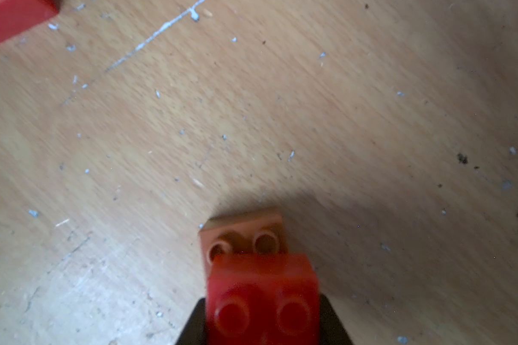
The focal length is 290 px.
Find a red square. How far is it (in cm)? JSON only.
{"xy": [263, 289], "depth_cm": 7.3}
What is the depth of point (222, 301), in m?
0.071
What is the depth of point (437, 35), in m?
0.127
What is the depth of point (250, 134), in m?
0.124
